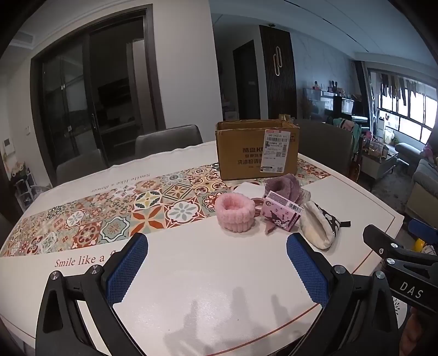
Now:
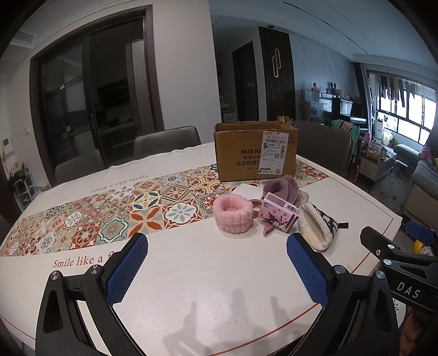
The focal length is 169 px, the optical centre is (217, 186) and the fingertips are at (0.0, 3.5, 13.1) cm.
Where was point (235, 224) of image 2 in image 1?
[237, 222]
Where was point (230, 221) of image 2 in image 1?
[232, 219]
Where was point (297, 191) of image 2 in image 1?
[299, 190]
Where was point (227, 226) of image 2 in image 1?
[228, 225]
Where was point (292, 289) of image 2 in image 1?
[292, 288]
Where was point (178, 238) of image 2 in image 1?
[179, 237]
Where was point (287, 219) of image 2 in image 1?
[289, 218]
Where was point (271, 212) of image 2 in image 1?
[273, 210]
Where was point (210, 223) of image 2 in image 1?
[212, 222]
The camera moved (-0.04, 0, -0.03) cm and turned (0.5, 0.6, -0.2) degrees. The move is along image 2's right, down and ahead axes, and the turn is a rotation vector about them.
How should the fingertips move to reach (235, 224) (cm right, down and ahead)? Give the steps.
In image 1: (237, 222)
Lens distortion: small
Without the rotation = (237, 222) rotated by (-0.5, -0.6, 0.2) degrees = (235, 224)
Shift in x = 235 - 235 = 0 px, too small to triangulate
Depth by eye ≈ 29.3 cm
Right of the camera ≈ 3.3 cm
Down from the camera ≈ 6.7 cm
Offset = (right, down, depth) - fingertips = (3.3, 6.7, 29.3) - (0.0, 3.5, 13.1) = (3.3, 3.2, 16.2) cm
Would closing now pinch that exact spot? no
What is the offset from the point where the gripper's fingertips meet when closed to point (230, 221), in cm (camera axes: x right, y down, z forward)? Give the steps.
In image 1: (232, 219)
Lens distortion: small
Without the rotation = (232, 219) rotated by (-0.5, -0.6, 0.2) degrees = (230, 221)
Shift in x = 230 - 230 = 0 px, too small to triangulate
Depth by eye ≈ 29.1 cm
Right of the camera ≈ 2.4 cm
Down from the camera ≈ 6.1 cm
Offset = (right, down, depth) - fingertips = (2.4, 6.1, 29.1) - (0.0, 3.5, 13.1) = (2.4, 2.6, 16.0) cm
Would closing now pinch that exact spot? no
